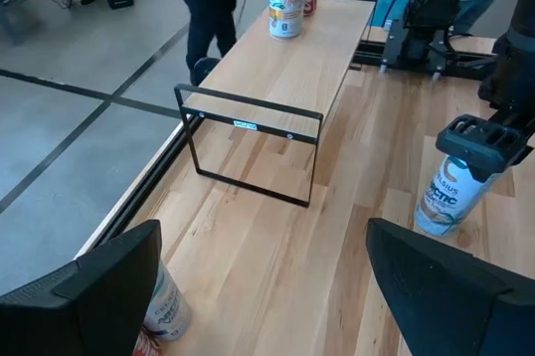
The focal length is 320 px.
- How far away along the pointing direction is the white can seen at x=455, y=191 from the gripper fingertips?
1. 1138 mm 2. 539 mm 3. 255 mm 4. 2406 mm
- 3
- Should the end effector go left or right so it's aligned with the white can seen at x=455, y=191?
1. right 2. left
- 1
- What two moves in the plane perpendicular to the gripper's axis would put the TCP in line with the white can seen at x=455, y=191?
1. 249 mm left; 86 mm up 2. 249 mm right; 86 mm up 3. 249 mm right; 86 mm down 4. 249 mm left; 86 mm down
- 3
